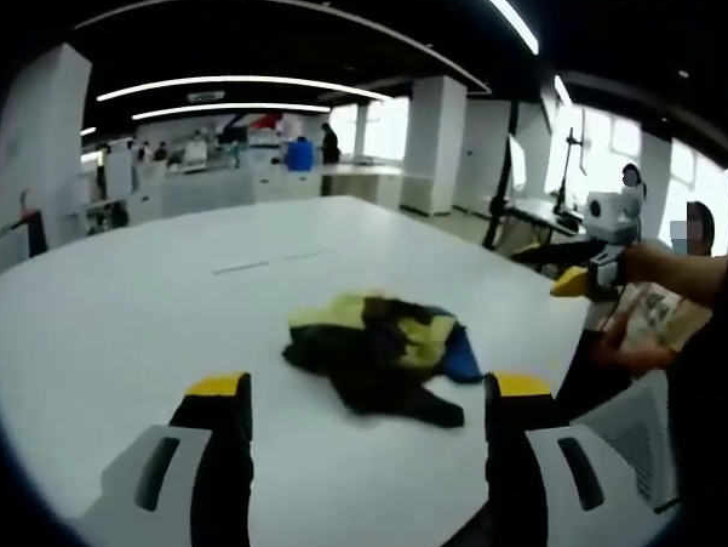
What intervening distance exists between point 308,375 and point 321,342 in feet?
0.169

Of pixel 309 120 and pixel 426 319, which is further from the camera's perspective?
pixel 309 120

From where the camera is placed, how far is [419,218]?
3.978m

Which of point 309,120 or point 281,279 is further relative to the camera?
point 309,120

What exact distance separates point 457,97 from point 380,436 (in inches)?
196.12

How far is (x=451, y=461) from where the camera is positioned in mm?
192

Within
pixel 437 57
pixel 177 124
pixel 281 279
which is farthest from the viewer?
pixel 177 124

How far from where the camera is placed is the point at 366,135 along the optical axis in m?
5.499

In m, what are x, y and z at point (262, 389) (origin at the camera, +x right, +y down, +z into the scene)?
(-0.117, 0.134, 0.258)

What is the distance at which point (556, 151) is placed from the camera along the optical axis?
3.051 metres

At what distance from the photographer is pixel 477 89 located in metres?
3.666

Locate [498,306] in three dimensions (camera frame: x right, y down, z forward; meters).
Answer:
(0.266, 0.066, 0.459)

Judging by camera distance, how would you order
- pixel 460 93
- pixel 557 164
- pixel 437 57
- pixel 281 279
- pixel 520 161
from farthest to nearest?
pixel 460 93
pixel 557 164
pixel 437 57
pixel 520 161
pixel 281 279

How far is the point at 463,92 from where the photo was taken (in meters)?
3.618

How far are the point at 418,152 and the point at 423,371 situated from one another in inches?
178.41

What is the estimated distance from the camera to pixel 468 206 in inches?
183.91

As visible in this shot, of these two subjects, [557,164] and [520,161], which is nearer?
[520,161]

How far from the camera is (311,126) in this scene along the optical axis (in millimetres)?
5729

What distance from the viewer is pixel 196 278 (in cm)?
45.4

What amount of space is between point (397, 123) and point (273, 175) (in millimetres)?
3823

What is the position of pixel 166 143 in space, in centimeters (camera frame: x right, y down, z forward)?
(-469.9, -301.7, 415.0)

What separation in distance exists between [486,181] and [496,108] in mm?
1529

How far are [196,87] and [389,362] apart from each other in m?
6.549
